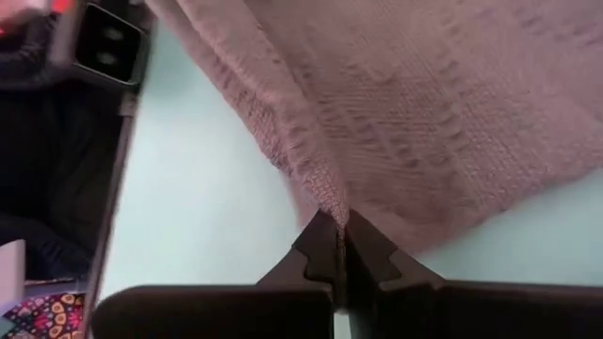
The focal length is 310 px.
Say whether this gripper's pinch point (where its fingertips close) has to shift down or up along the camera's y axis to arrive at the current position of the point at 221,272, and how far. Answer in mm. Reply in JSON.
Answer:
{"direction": "down", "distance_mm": 40}

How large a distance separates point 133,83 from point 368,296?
0.765 feet

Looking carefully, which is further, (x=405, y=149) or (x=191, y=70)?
(x=191, y=70)

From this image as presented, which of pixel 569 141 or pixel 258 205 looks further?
pixel 258 205

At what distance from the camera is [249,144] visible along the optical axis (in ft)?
0.60

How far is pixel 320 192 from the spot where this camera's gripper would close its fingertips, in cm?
1.1

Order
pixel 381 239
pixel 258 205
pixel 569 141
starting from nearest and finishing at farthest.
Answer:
pixel 381 239 < pixel 569 141 < pixel 258 205

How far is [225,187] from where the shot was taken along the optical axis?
0.19 m

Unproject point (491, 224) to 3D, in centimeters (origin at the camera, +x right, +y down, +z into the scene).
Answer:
(7.3, 2.1, 11.7)

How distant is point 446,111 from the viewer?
13.0cm

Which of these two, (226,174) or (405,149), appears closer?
(405,149)

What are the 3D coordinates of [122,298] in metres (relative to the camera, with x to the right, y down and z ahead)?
(-0.020, 0.014, 0.034)

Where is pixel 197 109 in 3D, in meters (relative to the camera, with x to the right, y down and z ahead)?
(-0.074, -0.043, 0.215)

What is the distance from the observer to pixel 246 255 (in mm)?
171

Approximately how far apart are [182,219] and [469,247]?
16.6 cm

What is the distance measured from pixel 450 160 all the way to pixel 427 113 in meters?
0.02

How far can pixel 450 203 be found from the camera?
0.12m

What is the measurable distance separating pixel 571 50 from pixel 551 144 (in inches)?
1.54

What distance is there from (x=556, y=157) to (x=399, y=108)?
2.40 inches

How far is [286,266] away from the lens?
0.07 meters

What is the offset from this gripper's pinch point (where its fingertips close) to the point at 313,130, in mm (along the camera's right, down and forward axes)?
(-6, -35, 13)

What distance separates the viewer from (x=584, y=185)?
0.347 ft

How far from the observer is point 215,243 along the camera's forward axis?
0.18 metres

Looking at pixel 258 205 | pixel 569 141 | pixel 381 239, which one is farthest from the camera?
pixel 258 205

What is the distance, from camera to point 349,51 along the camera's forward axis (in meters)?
0.15

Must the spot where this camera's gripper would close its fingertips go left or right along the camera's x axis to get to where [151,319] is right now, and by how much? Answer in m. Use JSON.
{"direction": "left", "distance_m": 0.028}

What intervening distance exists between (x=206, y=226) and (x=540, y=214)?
0.17 metres
